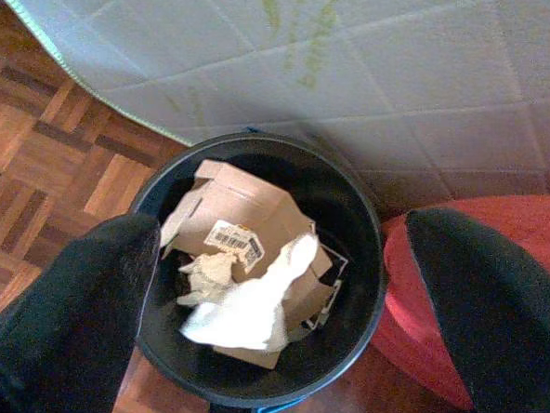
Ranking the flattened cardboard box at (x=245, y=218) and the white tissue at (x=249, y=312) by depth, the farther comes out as the flattened cardboard box.
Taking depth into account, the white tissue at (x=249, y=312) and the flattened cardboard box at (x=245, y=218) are 6in apart.
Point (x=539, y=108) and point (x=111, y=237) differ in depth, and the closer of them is point (x=111, y=237).
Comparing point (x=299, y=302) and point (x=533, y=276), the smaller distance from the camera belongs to point (x=533, y=276).
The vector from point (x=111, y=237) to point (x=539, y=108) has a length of 12in.
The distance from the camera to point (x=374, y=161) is 18in.
